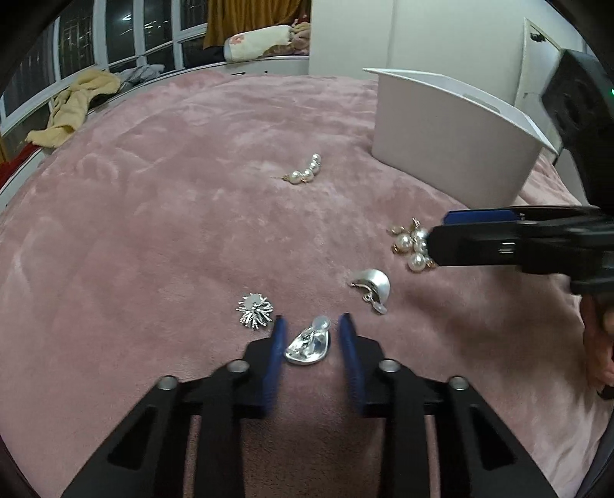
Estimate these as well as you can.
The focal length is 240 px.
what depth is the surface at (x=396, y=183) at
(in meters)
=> Roughly 0.190m.
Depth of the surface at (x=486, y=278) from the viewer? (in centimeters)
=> Roughly 13.0cm.
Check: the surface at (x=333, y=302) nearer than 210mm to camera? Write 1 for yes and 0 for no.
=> 1
